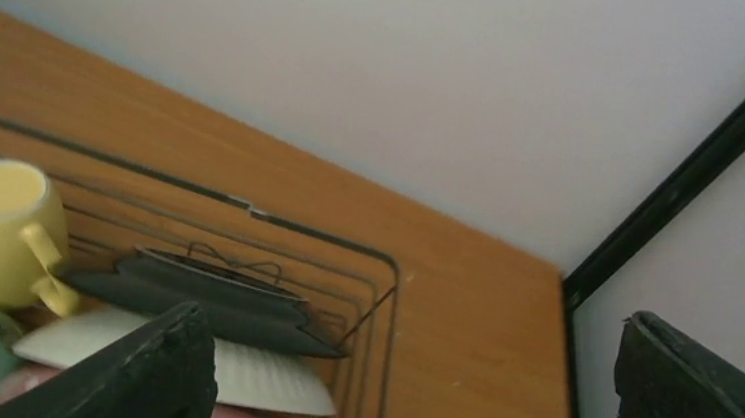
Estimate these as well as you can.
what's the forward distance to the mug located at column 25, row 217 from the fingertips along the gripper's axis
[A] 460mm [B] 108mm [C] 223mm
[C] 223mm

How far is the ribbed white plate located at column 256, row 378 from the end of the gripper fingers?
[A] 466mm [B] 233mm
[B] 233mm

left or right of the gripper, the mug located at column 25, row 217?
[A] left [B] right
[A] left

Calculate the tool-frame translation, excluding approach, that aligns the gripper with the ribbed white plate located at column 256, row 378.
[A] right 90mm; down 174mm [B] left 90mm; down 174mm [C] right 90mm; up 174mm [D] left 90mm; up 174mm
[B] left 90mm; down 174mm

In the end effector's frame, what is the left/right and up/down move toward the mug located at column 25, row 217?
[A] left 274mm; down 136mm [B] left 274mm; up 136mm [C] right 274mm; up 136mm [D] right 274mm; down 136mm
[A] left 274mm; down 136mm

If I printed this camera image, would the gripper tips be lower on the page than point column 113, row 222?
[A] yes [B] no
[A] yes

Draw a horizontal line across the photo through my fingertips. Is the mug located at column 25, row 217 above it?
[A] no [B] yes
[B] yes

